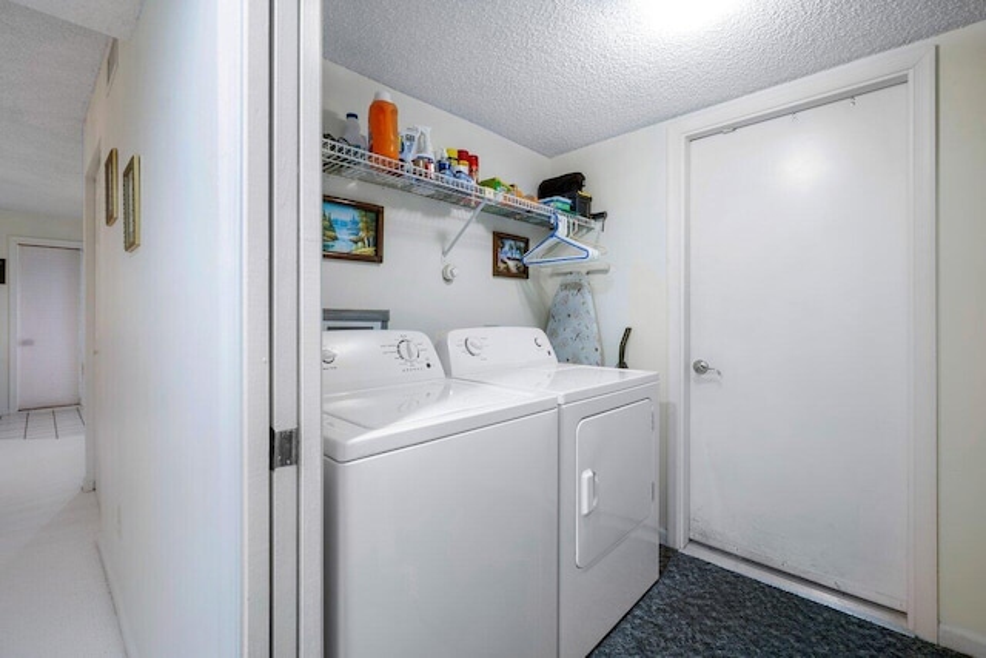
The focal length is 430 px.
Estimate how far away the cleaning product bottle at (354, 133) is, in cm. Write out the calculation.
Endpoints: (350, 112), (363, 149)
True size: about 15.0 cm
Size in pixels = sqrt((363 - 350)^2 + (149 - 112)^2) = 39 px
Distance from the camera = focal length * true size / size in pixels = 430 * 15.0 / 39 = 165.4 cm
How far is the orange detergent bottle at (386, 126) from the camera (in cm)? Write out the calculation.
Endpoints: (381, 91), (385, 158)
True size: about 26.1 cm
Size in pixels = sqrt((385 - 381)^2 + (158 - 91)^2) = 67 px
Distance from the camera = focal length * true size / size in pixels = 430 * 26.1 / 67 = 167.5 cm
